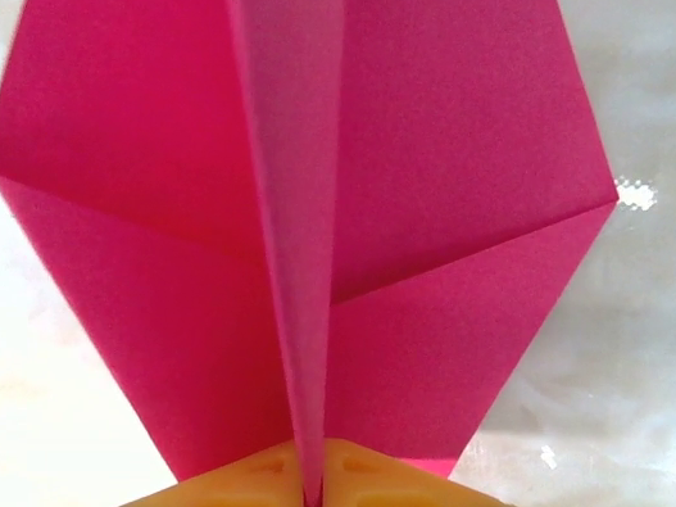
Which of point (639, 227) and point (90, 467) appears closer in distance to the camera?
point (639, 227)

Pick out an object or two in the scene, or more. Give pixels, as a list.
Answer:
- magenta paper plane [289,214]

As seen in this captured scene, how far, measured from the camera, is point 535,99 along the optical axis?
0.265 feet

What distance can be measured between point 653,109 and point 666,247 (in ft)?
0.077

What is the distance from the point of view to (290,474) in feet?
0.240

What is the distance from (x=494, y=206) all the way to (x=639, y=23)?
0.035 metres

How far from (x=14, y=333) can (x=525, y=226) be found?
103 millimetres

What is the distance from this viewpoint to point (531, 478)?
102 mm

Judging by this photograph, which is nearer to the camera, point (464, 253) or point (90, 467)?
point (464, 253)

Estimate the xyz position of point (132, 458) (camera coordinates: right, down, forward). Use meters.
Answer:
(-0.046, 0.046, 0.109)

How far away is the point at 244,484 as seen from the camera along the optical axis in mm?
70

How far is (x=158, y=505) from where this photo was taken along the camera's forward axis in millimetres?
64

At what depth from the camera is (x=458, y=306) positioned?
86 mm

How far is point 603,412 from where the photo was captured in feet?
0.320

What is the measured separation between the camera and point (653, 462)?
0.099m

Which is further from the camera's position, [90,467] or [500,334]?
[90,467]

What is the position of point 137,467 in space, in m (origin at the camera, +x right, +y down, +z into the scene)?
(-0.045, 0.048, 0.109)
